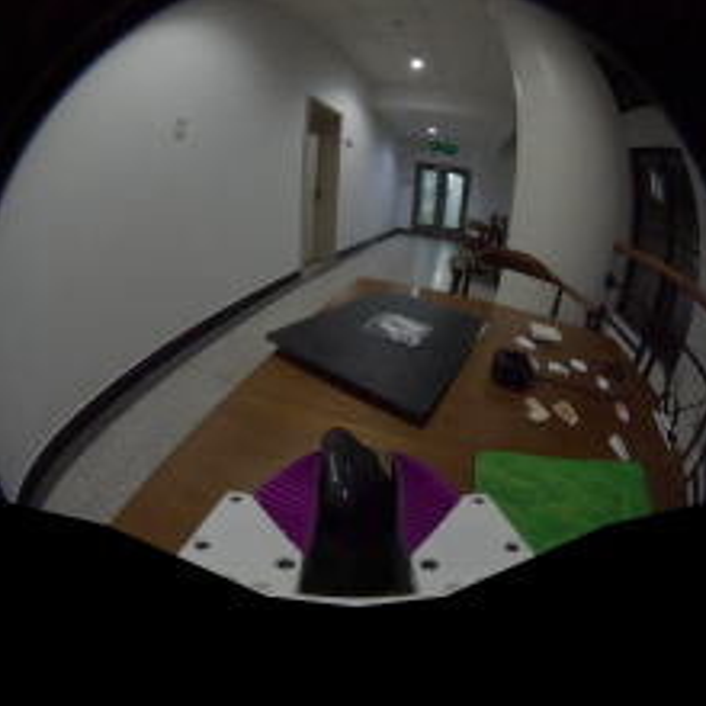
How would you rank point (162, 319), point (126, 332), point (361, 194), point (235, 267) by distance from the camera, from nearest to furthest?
point (126, 332), point (162, 319), point (235, 267), point (361, 194)

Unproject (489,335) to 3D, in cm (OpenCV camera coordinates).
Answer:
(23.6, -3.1, 44.6)

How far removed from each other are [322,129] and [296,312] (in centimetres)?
243.4

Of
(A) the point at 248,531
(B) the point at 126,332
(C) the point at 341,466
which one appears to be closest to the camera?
(A) the point at 248,531

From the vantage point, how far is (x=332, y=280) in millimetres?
2941

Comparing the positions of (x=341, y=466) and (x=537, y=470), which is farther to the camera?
(x=537, y=470)

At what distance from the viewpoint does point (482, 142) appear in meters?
3.945

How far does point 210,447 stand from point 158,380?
154.3cm

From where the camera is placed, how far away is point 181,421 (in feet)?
3.732

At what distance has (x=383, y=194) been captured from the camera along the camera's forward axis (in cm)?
471.5

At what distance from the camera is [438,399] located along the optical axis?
29.9 centimetres

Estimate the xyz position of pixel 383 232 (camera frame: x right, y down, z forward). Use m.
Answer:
(0.606, -2.415, 5.262)

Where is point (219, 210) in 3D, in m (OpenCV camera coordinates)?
(-0.907, -0.967, 1.569)

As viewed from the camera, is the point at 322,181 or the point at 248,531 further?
the point at 322,181

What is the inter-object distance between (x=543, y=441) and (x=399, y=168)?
6.660 m

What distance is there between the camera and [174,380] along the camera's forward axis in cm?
138.9

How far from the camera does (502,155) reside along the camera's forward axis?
13.816 feet

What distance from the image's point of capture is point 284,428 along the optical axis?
0.832ft

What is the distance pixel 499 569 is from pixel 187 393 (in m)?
1.574

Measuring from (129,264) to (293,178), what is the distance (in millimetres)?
1741

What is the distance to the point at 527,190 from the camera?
1161 mm

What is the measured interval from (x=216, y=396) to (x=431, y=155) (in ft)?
21.204

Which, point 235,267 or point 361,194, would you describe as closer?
point 235,267
